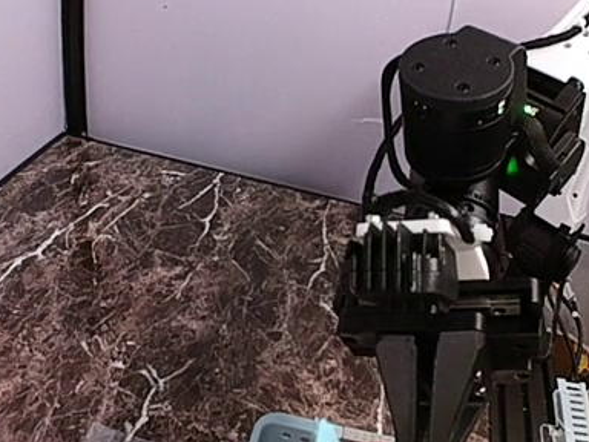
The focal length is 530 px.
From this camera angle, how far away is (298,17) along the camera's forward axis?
28.50 inches

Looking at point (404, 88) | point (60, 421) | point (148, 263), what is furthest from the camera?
point (148, 263)

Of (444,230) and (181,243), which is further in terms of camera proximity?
(181,243)

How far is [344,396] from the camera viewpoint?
504 millimetres

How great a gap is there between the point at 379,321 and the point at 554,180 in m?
0.14

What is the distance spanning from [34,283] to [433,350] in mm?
496

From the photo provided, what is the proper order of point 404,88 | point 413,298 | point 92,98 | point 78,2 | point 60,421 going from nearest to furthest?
point 413,298, point 404,88, point 60,421, point 78,2, point 92,98

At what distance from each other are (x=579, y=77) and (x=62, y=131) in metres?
0.84

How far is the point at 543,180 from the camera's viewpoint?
0.949ft

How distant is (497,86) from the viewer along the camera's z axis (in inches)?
8.79

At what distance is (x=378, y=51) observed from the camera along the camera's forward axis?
2.371 feet

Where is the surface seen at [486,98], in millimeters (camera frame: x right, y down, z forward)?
(87, -55, 222)

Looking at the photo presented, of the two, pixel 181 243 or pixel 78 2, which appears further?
pixel 78 2

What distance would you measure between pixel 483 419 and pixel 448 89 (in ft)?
1.28

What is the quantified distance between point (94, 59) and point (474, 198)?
77.9cm

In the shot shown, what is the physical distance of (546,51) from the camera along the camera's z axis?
331mm

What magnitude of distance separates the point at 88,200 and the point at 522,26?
0.66 m

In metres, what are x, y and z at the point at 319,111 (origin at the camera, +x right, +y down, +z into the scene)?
(0.039, -0.168, 0.796)

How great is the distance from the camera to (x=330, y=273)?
65.4cm

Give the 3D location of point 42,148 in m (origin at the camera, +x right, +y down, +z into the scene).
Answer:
(-0.431, -0.120, 0.822)

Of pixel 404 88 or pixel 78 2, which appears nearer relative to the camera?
pixel 404 88

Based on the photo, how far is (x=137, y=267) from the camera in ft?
2.01

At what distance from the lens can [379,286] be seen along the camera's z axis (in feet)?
0.56
